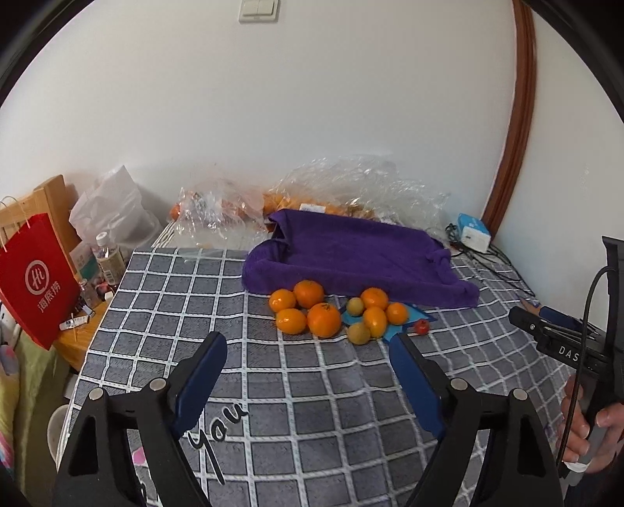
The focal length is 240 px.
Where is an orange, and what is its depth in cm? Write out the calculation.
Location: (323, 319)
Edges: (323, 302), (325, 337)
Span in the image = sqrt((325 - 323)**2 + (337 - 302)**2) = 35 px
Real span ~ 4.2 cm
Depth = focal length * real span / span in the image = 240 * 4.2 / 35 = 28.8 cm
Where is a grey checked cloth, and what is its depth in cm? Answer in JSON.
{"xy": [330, 432], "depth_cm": 18.6}
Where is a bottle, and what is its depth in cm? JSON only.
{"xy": [107, 254], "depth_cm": 36.2}
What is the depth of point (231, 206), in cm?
43.8
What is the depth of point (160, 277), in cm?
31.8
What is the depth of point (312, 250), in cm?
43.2
